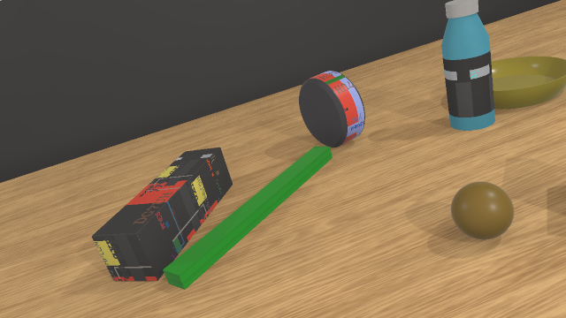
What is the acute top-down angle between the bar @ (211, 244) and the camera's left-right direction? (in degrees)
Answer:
53
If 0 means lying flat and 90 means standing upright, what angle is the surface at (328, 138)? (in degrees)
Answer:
90
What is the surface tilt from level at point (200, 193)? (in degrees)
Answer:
90
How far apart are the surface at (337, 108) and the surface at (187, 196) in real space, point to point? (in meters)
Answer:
0.18
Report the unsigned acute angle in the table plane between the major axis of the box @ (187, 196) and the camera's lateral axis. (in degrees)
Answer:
73
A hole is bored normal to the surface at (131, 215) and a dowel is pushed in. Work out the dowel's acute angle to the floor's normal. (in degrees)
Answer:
0
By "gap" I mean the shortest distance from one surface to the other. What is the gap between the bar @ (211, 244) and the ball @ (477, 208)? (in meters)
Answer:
0.17
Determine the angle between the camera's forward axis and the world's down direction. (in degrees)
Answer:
68
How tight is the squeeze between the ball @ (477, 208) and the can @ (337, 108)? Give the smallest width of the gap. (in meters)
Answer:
0.18
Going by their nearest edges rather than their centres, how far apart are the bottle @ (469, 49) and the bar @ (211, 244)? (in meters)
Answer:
0.14
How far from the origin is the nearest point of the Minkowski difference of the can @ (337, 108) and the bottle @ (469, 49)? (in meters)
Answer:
0.09
